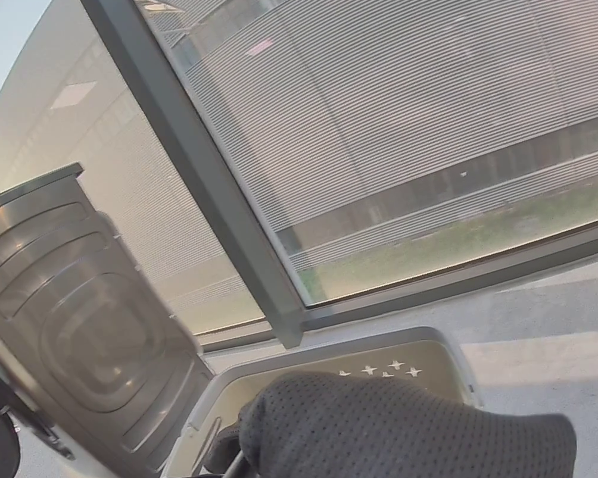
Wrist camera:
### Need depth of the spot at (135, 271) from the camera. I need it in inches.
27.6

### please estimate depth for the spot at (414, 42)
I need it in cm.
71.5

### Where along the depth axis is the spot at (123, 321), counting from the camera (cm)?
62.4

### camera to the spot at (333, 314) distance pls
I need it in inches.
40.8

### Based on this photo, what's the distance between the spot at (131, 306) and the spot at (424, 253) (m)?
0.862

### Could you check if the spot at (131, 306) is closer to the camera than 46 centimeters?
No.

